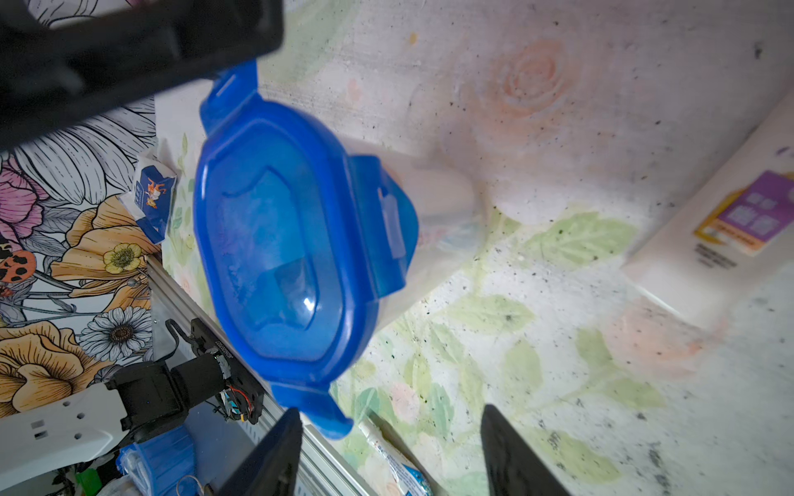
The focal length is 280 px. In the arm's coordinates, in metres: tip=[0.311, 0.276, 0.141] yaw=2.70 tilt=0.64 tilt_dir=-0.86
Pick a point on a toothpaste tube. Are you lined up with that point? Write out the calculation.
Toothpaste tube: at (409, 479)
Spot straight below the gripper: (492, 301)
Offset right in the picture ≈ -0.057 m
Offset up in the picture ≈ -0.171 m
Picture right, in the arm's axes = (cos(yaw), sin(yaw)) = (cos(2.70), sin(2.70)) = (-0.904, 0.427)
Picture up, in the arm's axes = (-sin(yaw), cos(yaw)) = (-0.427, -0.904)
Move = offset right × picture right + offset up × picture up = -0.057 × (-0.904, 0.427) + (-0.171) × (-0.427, -0.904) = (0.125, 0.130) m
New position = tip + move = (0.311, 0.276) + (0.125, 0.130) = (0.436, 0.406) m
Distance to move = √(0.125² + 0.130²) = 0.180 m
Lined up (within 0.02 m)? 0.180 ≥ 0.02, so no
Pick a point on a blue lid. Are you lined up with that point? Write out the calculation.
Blue lid: at (288, 209)
Spot straight below the gripper: (492, 301)
Offset right in the picture ≈ -0.023 m
Offset up in the picture ≈ 0.065 m
Picture right, in the arm's axes = (cos(yaw), sin(yaw)) = (cos(2.70), sin(2.70)) = (-0.904, 0.427)
Picture up, in the arm's axes = (-sin(yaw), cos(yaw)) = (-0.427, -0.904)
Move = offset right × picture right + offset up × picture up = -0.023 × (-0.904, 0.427) + 0.065 × (-0.427, -0.904) = (-0.007, -0.069) m
New position = tip + move = (0.311, 0.276) + (-0.007, -0.069) = (0.304, 0.207) m
Distance to move = √((-0.007)² + (-0.069)²) = 0.069 m
Lined up (within 0.02 m)? 0.069 ≥ 0.02, so no
